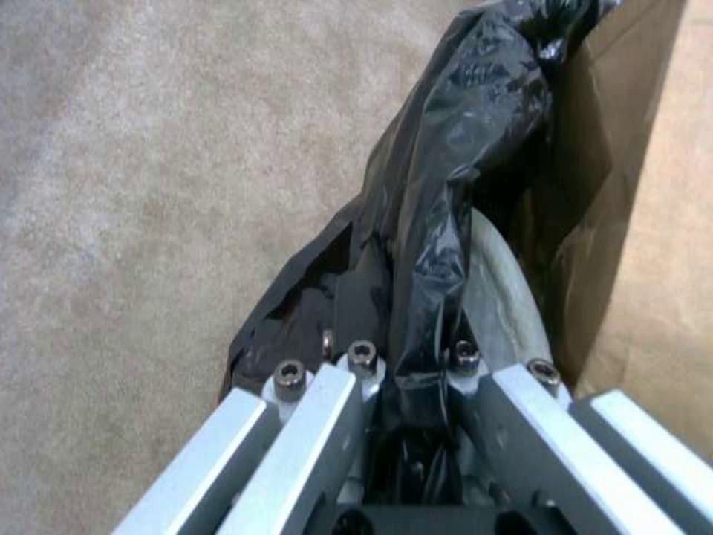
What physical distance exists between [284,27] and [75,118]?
0.423m

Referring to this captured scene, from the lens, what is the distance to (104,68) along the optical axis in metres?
0.584

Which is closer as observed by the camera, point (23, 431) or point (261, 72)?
point (23, 431)

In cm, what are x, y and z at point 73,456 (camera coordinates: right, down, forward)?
(-31.2, 15.7, 39.6)

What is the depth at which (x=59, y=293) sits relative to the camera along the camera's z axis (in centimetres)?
44.7

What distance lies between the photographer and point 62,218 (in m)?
0.480

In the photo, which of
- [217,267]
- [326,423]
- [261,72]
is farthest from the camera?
[261,72]

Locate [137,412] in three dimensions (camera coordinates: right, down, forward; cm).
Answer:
(-26.4, 13.2, 43.3)

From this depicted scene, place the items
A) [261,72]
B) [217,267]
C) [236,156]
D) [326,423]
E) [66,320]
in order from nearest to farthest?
[326,423] → [66,320] → [217,267] → [236,156] → [261,72]

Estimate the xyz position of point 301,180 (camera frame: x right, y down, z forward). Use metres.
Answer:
(-0.102, -0.116, 0.654)

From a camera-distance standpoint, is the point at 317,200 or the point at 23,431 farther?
the point at 317,200

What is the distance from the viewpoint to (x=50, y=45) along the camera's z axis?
1.852 feet

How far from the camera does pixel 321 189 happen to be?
0.663 metres

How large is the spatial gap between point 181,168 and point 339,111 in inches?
12.78

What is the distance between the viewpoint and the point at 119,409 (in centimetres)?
42.7

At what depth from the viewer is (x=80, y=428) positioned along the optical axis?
1.334 ft

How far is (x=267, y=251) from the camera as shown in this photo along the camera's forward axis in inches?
22.67

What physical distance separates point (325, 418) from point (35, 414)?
0.486 meters

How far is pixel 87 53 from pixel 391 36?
65.3 centimetres

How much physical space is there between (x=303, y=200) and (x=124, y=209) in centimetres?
26.9

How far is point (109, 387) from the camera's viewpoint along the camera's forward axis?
1.416 feet

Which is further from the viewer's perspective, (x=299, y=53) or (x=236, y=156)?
(x=299, y=53)

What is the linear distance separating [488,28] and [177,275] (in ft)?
1.635
